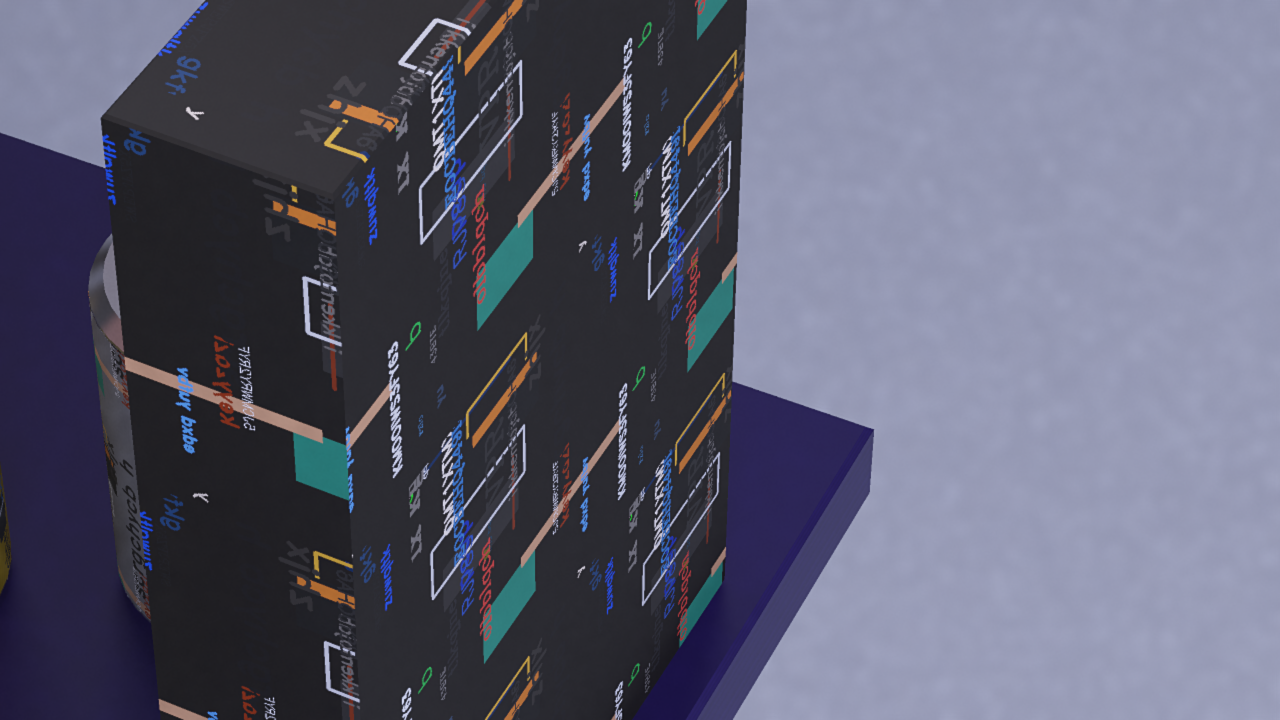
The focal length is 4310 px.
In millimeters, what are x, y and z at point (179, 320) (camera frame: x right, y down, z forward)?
(-95, -8, 888)

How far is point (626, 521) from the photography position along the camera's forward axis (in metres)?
1.078

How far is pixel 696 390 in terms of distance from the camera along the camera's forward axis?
1096 millimetres

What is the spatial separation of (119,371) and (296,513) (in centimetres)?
19.3

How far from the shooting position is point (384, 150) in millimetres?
856

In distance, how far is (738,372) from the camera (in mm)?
2467

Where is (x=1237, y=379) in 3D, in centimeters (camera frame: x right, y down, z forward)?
(34.2, 1.1, 246.8)

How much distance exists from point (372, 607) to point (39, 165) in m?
0.395

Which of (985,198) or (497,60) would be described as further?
(985,198)

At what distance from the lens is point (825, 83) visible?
264.8cm

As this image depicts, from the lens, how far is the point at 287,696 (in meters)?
0.957

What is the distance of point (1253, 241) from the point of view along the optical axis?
255.1 centimetres

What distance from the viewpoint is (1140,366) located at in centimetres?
247.5

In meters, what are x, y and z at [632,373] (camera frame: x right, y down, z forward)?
(-0.002, 0.003, 1.044)

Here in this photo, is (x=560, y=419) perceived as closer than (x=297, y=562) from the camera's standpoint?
No

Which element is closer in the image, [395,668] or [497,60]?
[497,60]

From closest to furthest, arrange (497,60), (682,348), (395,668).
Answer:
(497,60) < (395,668) < (682,348)

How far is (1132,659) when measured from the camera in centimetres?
231.5

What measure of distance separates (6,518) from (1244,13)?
65.10 inches

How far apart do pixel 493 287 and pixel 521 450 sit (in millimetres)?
63

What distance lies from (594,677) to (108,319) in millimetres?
153

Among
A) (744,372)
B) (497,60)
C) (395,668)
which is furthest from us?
(744,372)

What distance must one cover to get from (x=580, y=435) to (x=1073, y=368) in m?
1.473
